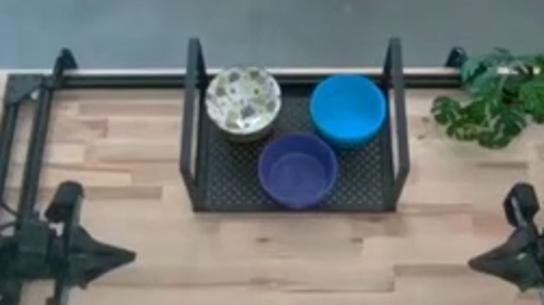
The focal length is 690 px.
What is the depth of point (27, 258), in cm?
79.2
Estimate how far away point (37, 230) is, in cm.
80.2
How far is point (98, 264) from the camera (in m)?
0.86
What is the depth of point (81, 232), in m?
0.86
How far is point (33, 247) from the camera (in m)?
0.79
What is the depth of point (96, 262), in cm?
85.7
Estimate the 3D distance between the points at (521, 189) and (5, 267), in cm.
65.3
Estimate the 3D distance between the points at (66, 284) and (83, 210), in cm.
11.3
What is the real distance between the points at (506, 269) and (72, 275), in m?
0.53
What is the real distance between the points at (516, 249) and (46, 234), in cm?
57.1
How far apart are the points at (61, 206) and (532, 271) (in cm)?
58.4
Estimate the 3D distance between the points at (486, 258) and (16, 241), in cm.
58.3
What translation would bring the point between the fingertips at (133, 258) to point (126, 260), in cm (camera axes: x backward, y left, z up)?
0.7, 0.7, -0.2
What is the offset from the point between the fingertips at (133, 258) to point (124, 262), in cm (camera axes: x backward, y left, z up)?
0.7, 0.9, -0.5
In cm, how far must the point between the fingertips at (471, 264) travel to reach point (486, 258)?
2.0
